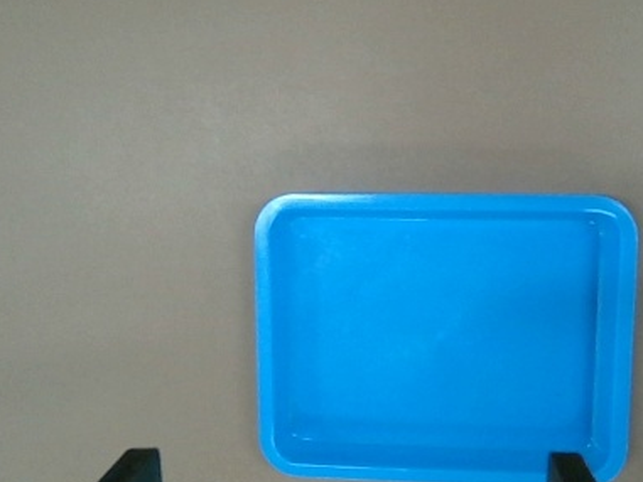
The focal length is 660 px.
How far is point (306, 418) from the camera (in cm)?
62.8
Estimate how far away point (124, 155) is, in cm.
61.3
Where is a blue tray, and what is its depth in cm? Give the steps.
Location: (448, 334)
Edge pixels: (257, 341), (632, 341)
Size in the image = 632 - 257 = 375 px
True size ≈ 33.6 cm
Depth = focal length × true size / size in the image = 660 × 33.6 / 375 = 59.1 cm
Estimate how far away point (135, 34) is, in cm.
59.9
